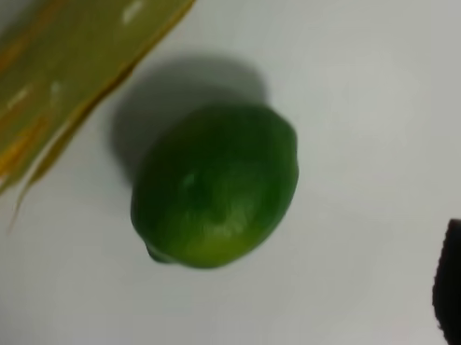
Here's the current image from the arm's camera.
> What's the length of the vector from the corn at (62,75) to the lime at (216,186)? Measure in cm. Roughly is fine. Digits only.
7
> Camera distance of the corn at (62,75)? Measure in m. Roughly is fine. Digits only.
0.22
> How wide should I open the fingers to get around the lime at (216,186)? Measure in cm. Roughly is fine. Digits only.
7
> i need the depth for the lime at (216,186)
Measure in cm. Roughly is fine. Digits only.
22
